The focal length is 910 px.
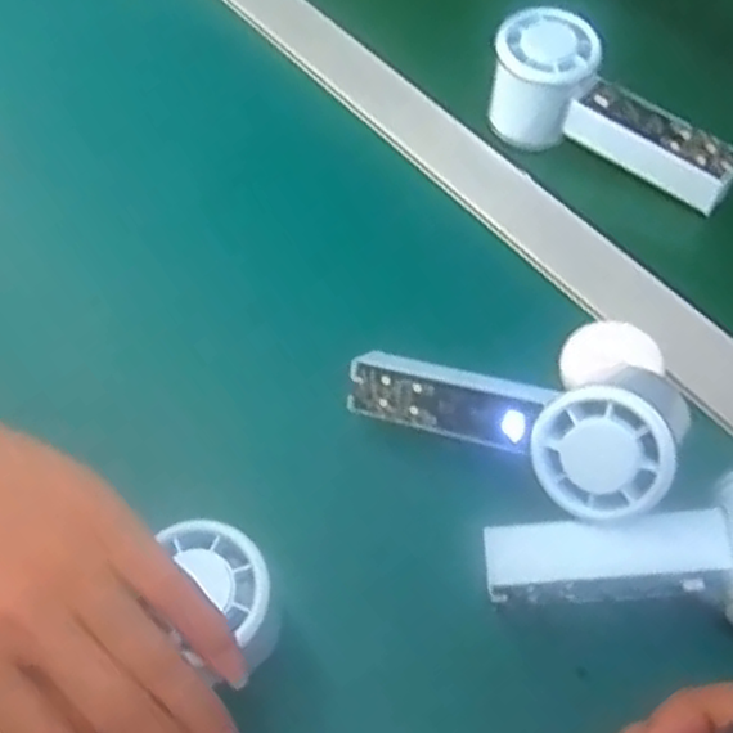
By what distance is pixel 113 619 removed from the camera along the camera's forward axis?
0.309 metres

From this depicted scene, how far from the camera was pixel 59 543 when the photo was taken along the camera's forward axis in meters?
0.315

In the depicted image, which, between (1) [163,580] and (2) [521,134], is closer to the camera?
(1) [163,580]

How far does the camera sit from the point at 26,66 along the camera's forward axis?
0.763m

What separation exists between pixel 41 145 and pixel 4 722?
1.911 feet

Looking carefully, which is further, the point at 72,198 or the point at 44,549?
the point at 72,198

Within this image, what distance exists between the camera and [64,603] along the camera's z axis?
305 millimetres

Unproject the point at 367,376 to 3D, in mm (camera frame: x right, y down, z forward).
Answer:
(0, 5, 436)

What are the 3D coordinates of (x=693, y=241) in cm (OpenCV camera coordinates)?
(20.3, -7.7, 57.7)

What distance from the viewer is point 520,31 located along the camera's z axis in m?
0.527

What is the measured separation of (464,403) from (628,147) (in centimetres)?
20.2

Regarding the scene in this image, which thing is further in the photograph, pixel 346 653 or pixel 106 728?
pixel 346 653

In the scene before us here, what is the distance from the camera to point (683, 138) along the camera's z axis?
514 mm

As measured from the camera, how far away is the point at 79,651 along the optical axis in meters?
0.303

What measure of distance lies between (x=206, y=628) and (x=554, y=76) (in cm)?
35.5

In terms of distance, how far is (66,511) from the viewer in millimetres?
324

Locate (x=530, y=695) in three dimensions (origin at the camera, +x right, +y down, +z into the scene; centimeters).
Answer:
(7.5, 15.1, 41.4)

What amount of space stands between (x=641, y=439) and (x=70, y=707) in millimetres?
241

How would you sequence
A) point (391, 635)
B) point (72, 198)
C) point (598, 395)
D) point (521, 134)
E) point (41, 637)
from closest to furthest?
point (41, 637) → point (598, 395) → point (391, 635) → point (521, 134) → point (72, 198)

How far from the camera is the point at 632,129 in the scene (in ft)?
1.695

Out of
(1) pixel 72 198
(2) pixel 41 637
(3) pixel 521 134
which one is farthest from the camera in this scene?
(1) pixel 72 198

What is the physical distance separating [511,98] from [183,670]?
37.8 centimetres

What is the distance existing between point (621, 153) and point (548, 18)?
0.086 metres
